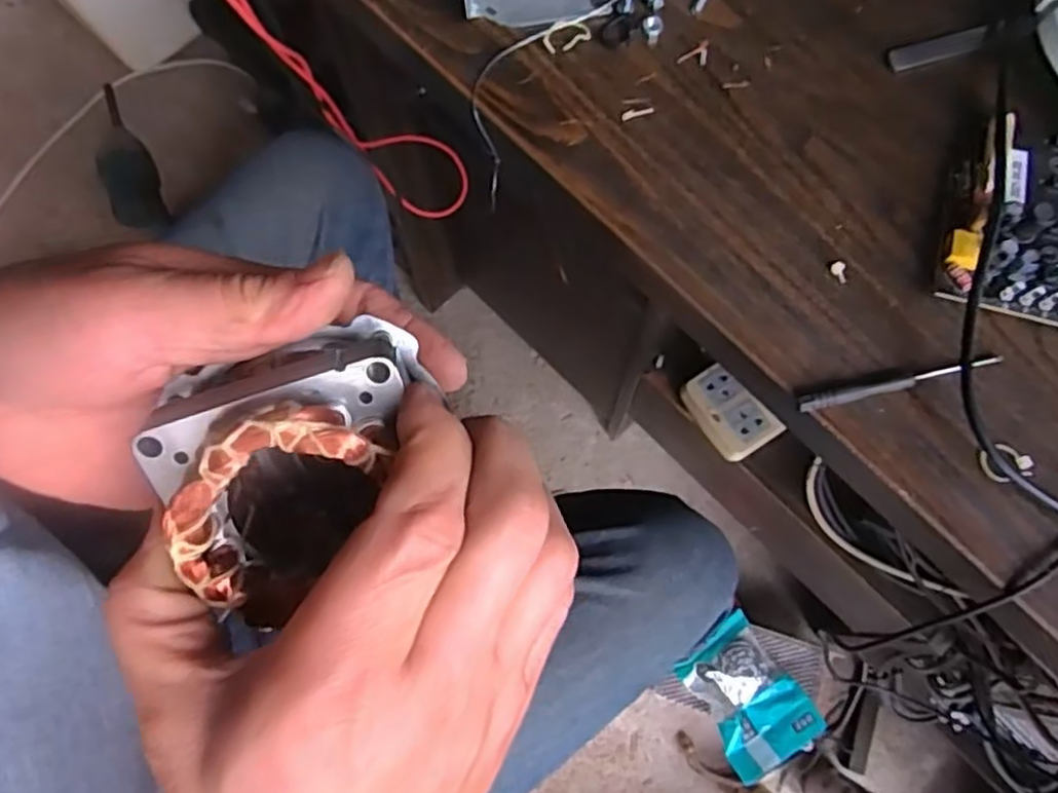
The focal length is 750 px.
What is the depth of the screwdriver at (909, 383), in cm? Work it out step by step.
Edge pixels: (797, 406), (1001, 361)
Actual size across the view ≈ 7.5 cm
Size in pixels = √((1001 - 797)² + (406 - 361)²) = 209 px
Distance = focal length · actual size / size in pixels = 750 · 7.5 / 209 = 26.9 cm
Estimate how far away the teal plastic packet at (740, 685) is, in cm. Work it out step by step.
Edge pixels: (712, 626), (793, 759)
Actual size across the view ≈ 17.2 cm
Size in pixels = √((793 - 712)² + (759 - 626)²) = 156 px
Distance = focal length · actual size / size in pixels = 750 · 17.2 / 156 = 82.7 cm
